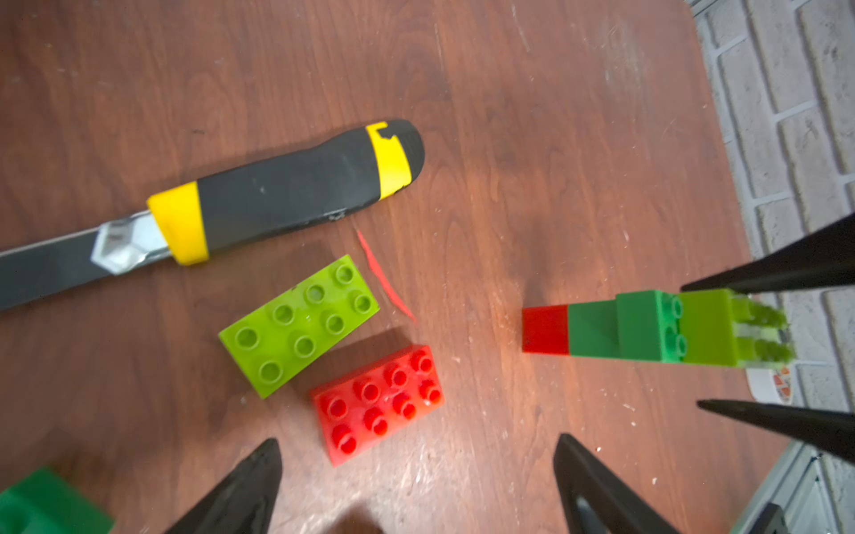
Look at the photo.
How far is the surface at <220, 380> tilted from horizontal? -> 0°
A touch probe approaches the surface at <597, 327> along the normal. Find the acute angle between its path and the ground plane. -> 3°
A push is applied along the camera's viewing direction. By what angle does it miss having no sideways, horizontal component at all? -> 31°
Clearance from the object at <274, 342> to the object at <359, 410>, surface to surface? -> 0.010 m
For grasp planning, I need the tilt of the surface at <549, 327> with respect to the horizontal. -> 89°
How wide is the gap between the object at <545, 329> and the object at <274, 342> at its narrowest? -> 0.122 m
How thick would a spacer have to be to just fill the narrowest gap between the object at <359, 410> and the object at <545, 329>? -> 0.086 m
